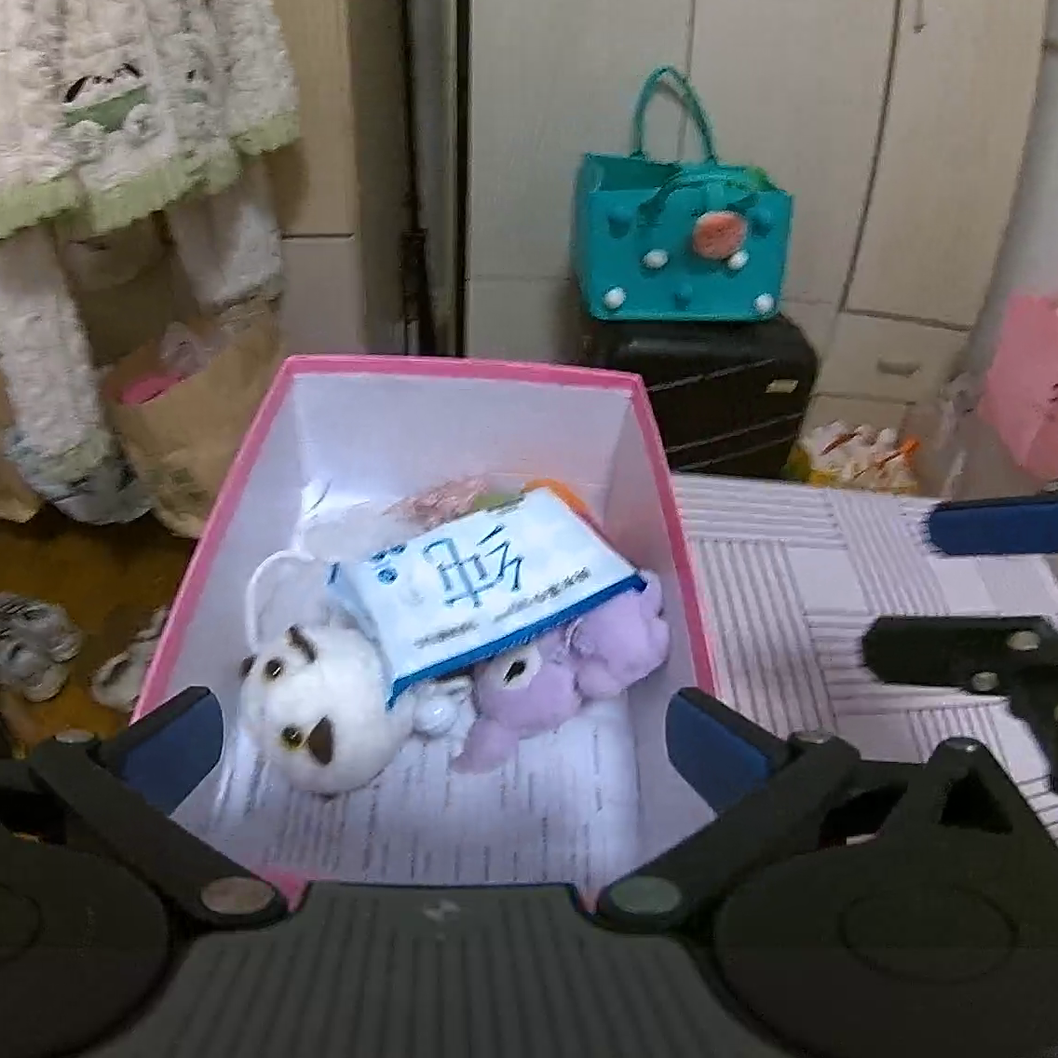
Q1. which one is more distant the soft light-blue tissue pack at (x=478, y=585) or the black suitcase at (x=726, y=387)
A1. It's the black suitcase.

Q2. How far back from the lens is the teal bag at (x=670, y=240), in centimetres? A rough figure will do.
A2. Depth: 84 cm.

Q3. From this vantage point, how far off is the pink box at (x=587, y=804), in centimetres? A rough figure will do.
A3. The depth is 31 cm.

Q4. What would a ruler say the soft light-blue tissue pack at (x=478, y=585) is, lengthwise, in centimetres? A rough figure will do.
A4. It's about 11 cm long.

